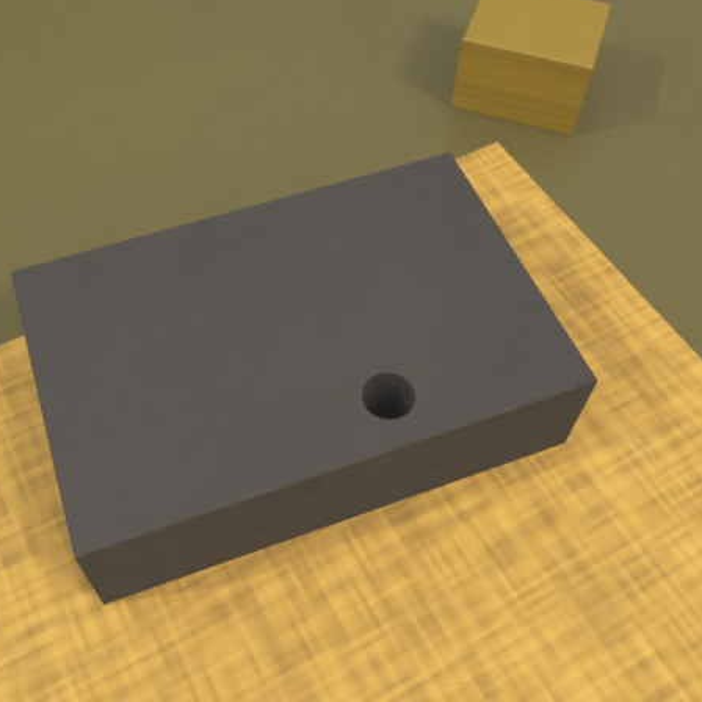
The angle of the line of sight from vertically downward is 33°.
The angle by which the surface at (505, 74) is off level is 90°.
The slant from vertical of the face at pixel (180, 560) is 0°.
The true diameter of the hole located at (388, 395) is 1.4 centimetres.
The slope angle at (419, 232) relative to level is 0°.
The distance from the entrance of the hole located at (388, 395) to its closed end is 2.2 centimetres.
